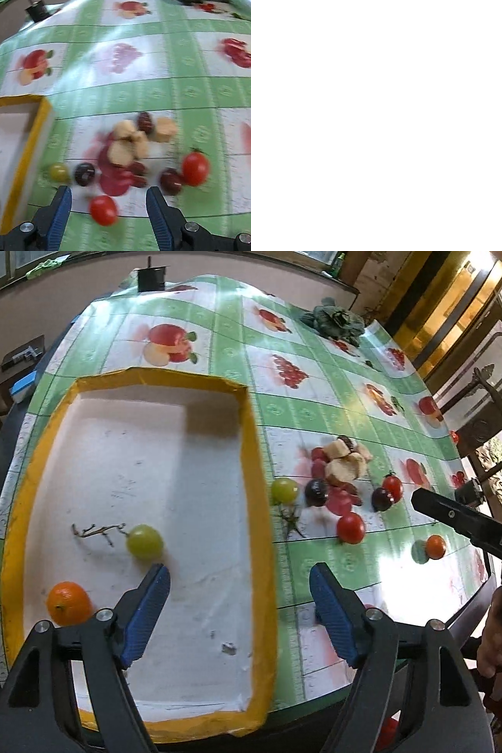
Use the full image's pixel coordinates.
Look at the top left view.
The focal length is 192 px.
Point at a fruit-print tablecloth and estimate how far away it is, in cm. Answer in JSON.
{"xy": [195, 82], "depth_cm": 24.9}
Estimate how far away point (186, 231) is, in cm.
7.1
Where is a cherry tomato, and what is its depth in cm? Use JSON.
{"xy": [103, 210], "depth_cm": 18.1}
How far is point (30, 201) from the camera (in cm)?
23.8
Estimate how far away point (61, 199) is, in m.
0.097
